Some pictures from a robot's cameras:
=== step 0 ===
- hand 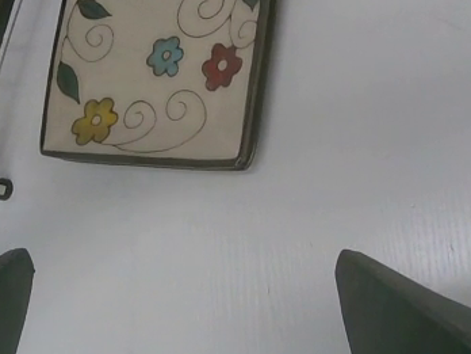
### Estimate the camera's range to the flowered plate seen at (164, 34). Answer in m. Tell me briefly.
0.443 m or so.

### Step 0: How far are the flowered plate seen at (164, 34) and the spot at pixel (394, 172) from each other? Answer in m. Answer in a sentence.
I'd say 0.217 m.

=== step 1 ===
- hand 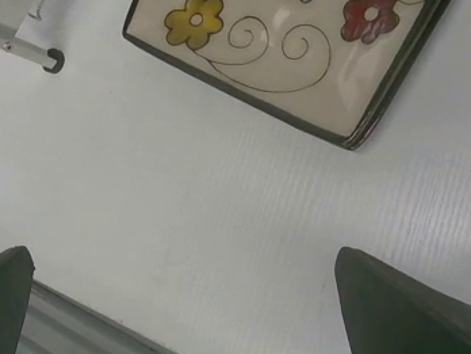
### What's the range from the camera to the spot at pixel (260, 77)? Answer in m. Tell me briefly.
Around 0.362 m.

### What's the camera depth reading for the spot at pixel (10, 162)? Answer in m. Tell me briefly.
Around 0.511 m.

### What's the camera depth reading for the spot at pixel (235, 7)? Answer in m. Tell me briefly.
Maybe 0.382 m.

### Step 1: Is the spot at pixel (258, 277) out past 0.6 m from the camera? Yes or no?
No

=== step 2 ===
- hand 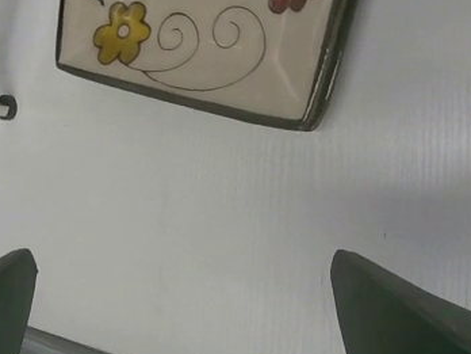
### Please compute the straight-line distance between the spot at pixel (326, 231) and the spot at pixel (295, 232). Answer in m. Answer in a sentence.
I get 0.020 m.

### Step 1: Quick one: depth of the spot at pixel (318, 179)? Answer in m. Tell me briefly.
0.363 m from the camera.

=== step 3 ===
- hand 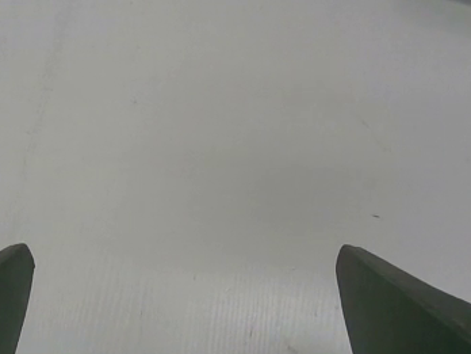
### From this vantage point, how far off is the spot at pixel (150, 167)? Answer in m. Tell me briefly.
Somewhere near 0.421 m.

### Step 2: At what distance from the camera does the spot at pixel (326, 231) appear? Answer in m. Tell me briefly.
Depth: 0.317 m.

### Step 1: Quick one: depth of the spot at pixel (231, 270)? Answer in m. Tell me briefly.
About 0.386 m from the camera.

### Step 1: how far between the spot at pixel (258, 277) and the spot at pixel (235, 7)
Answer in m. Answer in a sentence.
My estimate is 0.192 m.

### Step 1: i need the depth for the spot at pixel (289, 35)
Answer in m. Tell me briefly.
About 0.361 m from the camera.

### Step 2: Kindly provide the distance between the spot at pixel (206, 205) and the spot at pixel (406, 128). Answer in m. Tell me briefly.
Straight line: 0.139 m.

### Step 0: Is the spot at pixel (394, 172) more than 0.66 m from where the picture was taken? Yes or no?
No

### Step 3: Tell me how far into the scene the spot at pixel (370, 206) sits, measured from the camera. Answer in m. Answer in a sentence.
I'd estimate 0.390 m.

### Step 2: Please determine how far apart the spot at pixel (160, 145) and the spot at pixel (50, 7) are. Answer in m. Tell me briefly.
About 0.162 m apart.

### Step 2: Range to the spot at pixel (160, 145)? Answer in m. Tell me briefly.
About 0.378 m.

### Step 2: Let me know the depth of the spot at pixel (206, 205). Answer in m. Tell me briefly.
Looks like 0.360 m.

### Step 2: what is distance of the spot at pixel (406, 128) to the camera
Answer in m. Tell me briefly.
Maybe 0.290 m.

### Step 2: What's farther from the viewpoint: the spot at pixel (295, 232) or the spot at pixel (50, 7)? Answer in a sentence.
That would be the spot at pixel (50, 7).

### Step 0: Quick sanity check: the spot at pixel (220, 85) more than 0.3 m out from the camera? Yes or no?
Yes

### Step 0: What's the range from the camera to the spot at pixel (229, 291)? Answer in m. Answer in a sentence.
Its depth is about 0.400 m.

